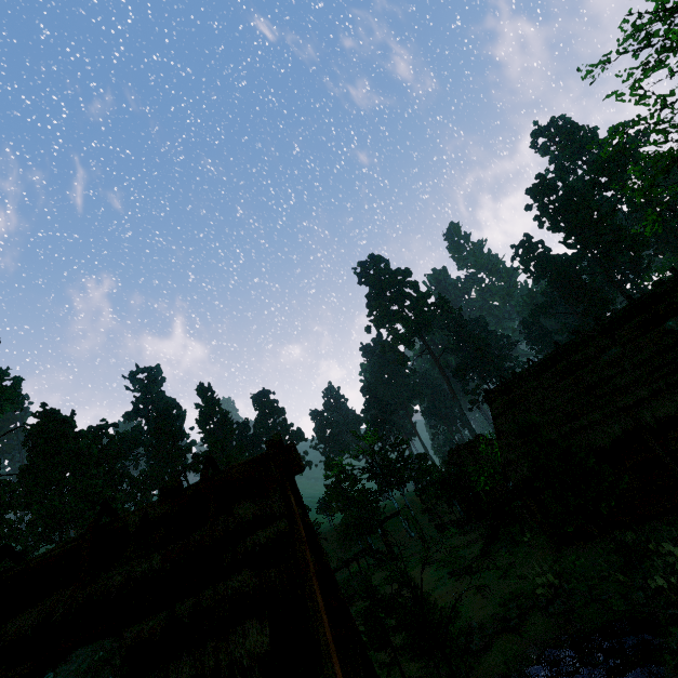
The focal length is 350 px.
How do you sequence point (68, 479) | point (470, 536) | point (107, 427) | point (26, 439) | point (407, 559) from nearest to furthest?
point (470, 536)
point (407, 559)
point (68, 479)
point (26, 439)
point (107, 427)

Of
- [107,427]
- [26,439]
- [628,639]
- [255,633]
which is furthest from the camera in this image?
[107,427]

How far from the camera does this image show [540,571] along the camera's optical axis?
14.0 metres

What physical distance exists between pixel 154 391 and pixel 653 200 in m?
97.1

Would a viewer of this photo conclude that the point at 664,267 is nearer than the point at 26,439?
No

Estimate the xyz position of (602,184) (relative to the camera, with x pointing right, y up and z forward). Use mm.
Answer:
(47383, 27689, 62265)

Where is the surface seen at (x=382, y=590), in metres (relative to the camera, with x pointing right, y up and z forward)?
(2.99, -17.40, 23.82)

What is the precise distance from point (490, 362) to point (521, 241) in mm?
27254

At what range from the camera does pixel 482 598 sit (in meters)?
15.9

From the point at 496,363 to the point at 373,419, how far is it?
92.8 ft

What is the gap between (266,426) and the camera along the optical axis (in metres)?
73.2

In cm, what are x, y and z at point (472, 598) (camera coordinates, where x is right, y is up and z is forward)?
(627, -1225, 1629)

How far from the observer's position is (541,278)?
2774 inches

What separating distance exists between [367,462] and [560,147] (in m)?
74.8

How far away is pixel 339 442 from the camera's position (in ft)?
252

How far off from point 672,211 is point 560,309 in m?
23.9

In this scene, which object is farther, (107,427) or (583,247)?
(583,247)

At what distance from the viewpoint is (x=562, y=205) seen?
6500cm

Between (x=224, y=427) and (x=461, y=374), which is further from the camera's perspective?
(x=461, y=374)

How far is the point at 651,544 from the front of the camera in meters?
12.6

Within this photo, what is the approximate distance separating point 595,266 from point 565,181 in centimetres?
1924

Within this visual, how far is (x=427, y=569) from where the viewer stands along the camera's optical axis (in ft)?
76.6

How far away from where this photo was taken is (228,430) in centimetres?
6424
